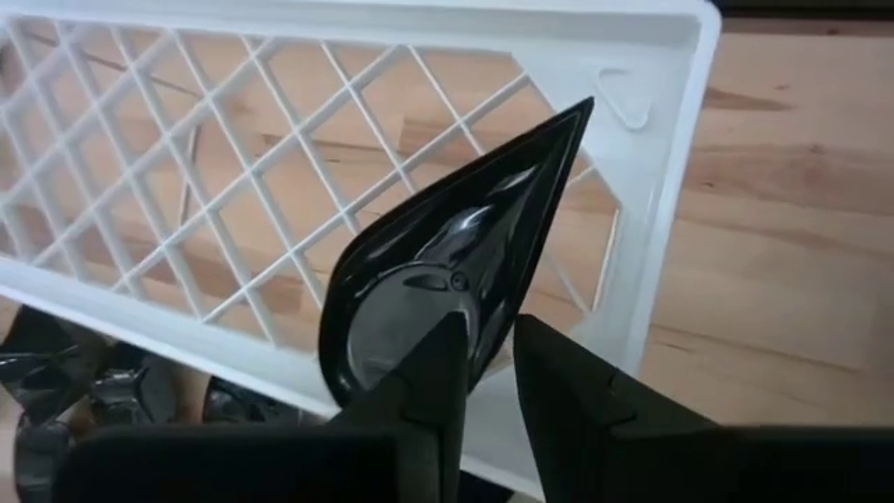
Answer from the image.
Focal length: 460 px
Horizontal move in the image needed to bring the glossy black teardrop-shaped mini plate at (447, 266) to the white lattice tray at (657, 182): right.
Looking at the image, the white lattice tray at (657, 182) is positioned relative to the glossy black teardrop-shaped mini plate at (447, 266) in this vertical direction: up.
